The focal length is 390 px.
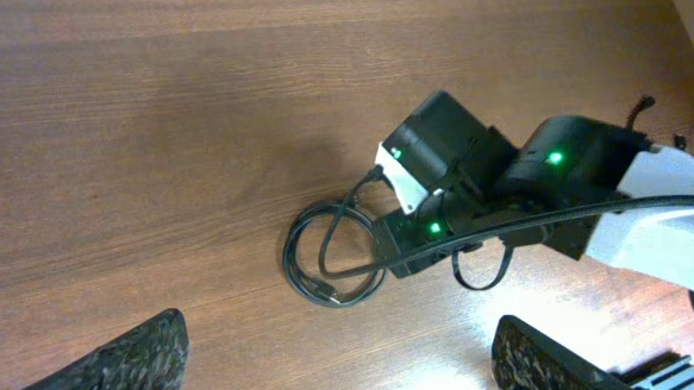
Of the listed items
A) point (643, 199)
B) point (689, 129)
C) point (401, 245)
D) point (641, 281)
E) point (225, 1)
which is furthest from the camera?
point (689, 129)

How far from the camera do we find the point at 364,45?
1.855 feet

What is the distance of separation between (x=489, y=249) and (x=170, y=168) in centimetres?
42.8

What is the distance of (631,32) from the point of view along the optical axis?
2.418 feet

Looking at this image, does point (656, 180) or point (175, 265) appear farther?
point (175, 265)

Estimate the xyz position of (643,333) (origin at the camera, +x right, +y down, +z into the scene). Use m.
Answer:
(0.447, 0.209, 0.574)

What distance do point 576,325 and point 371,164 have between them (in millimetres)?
373

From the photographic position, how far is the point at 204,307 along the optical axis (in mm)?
426

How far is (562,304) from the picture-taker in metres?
0.547

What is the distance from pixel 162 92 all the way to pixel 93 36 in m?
0.106

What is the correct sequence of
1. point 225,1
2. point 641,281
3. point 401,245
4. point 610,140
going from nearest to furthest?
point 610,140, point 401,245, point 225,1, point 641,281

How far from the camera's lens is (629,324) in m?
0.571

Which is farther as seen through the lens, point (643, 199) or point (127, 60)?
point (127, 60)

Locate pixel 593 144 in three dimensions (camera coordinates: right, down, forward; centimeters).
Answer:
(14.9, -3.1, 23.2)

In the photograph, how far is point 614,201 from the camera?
206 mm

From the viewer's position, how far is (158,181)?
0.446 metres

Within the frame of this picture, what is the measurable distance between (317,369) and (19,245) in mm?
340

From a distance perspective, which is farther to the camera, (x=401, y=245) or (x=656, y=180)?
(x=401, y=245)

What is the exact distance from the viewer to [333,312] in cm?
46.1

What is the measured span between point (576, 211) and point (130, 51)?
50.8 centimetres

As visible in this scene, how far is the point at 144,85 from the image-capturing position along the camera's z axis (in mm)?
468

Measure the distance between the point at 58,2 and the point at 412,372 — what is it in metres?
0.621

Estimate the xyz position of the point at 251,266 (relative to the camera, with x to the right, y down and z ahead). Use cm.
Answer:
(-11.1, 8.4, 44.9)
